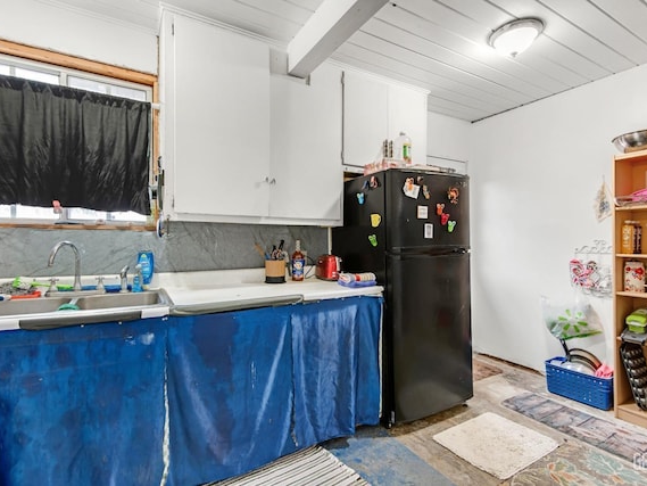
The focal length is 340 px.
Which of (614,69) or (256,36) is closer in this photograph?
(256,36)

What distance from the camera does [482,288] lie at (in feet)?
12.2

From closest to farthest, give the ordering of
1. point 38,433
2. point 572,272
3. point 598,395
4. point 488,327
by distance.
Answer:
1. point 38,433
2. point 598,395
3. point 572,272
4. point 488,327

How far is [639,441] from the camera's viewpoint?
7.03 ft

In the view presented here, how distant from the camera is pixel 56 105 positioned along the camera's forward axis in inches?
71.1

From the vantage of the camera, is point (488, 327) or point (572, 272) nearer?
point (572, 272)

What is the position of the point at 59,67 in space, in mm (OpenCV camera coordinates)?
(-1539, -1020, 1910)

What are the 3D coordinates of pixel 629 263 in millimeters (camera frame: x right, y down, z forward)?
(2213, 148, 2502)

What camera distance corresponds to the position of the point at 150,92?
7.13ft

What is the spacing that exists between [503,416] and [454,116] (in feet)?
9.55

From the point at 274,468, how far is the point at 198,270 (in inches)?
49.2

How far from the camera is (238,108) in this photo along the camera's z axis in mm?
2042

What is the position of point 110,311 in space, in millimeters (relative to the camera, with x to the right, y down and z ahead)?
(-896, 287, 1386)

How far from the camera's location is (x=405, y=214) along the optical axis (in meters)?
2.16

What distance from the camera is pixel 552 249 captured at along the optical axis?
3.13 meters

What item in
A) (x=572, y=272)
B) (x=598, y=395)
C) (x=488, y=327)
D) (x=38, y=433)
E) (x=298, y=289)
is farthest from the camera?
(x=488, y=327)

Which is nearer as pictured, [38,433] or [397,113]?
[38,433]

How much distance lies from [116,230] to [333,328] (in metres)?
1.44

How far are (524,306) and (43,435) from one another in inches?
145

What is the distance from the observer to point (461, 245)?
2.45 meters

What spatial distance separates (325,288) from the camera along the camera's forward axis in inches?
83.2

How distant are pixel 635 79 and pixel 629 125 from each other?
0.35 meters

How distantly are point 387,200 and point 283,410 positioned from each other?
1380 mm
